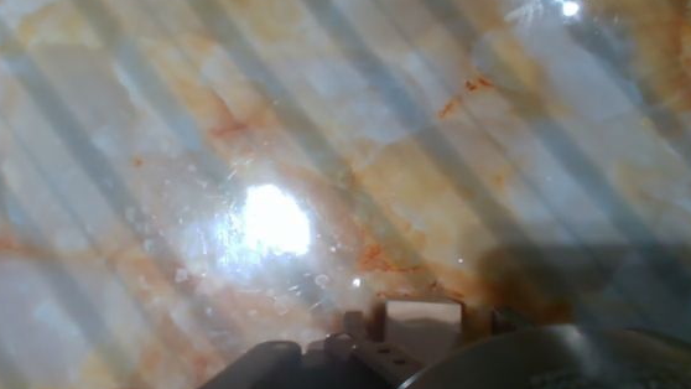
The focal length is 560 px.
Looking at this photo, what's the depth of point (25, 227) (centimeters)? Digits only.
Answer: 26.9
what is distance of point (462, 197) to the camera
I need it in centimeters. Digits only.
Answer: 26.5
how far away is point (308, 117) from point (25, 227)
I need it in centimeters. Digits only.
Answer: 14.7
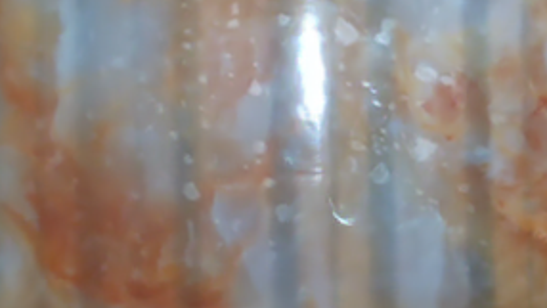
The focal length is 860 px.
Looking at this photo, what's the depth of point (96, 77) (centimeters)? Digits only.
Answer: 41.5
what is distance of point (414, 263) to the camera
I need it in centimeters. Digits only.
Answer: 39.3
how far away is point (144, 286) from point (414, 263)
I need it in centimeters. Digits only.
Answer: 12.5
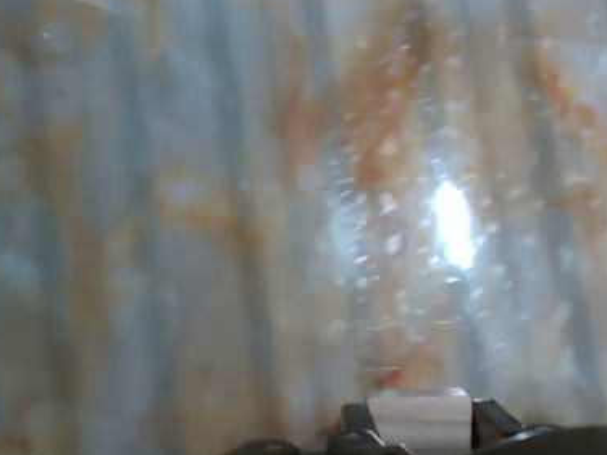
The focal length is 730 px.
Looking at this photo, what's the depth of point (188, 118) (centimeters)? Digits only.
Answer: 33.7
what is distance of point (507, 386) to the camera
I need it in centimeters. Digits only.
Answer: 31.0
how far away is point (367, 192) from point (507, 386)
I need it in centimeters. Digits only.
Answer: 10.3
